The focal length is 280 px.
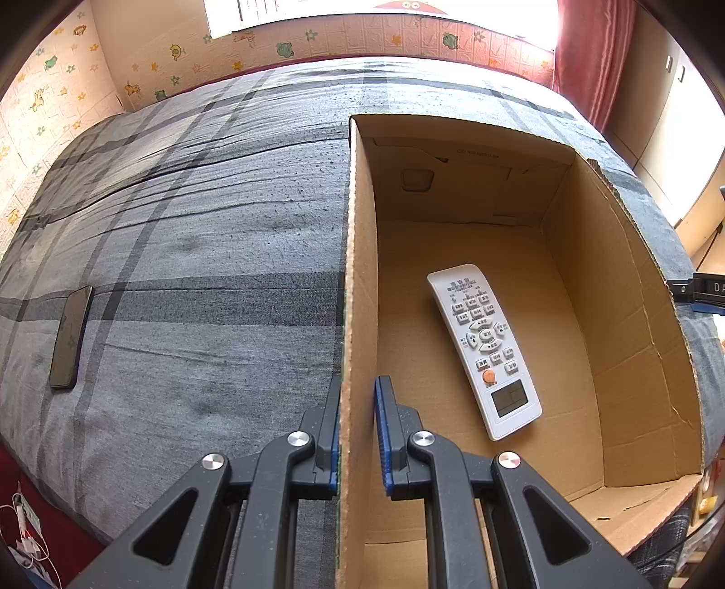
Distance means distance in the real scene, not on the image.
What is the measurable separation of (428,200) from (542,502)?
9.94 inches

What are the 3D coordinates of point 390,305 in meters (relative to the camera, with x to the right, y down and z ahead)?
(0.026, -0.006, 0.222)

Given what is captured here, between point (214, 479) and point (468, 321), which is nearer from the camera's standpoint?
point (214, 479)

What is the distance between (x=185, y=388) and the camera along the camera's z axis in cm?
19.5

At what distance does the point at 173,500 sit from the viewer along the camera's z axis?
0.047 metres

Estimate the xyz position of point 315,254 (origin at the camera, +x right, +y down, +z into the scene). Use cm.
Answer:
(-4.0, -5.4, 25.4)

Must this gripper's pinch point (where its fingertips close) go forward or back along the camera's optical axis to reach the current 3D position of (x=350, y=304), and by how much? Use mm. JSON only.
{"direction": "back", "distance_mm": 32}

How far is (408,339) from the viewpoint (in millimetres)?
208

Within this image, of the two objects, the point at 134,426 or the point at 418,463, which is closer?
the point at 418,463

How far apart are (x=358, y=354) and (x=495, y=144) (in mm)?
216

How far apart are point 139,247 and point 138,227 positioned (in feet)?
0.173

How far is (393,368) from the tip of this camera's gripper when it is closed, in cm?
7.2

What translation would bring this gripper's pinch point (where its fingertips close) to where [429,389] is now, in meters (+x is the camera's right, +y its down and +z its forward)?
(0.051, 0.019, 0.059)

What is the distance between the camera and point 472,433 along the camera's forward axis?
0.566ft

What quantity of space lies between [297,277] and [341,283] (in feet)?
0.132

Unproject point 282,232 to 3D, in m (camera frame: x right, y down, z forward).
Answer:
(-0.077, -0.084, 0.272)

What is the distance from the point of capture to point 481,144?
0.187m

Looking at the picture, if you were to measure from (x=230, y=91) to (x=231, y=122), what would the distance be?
243 millimetres

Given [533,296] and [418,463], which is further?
[533,296]

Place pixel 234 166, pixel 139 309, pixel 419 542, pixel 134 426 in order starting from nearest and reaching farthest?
1. pixel 419 542
2. pixel 134 426
3. pixel 139 309
4. pixel 234 166

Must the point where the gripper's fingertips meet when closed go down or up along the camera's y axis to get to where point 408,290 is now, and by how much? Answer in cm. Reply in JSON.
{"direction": "up", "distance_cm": 5.4}

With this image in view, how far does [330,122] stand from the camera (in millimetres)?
386

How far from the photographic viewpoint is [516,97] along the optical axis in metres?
0.479

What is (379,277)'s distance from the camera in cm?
23.5

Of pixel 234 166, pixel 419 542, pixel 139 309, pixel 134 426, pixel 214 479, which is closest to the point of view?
pixel 214 479

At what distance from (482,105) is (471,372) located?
1.914 feet

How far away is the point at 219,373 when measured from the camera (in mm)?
202
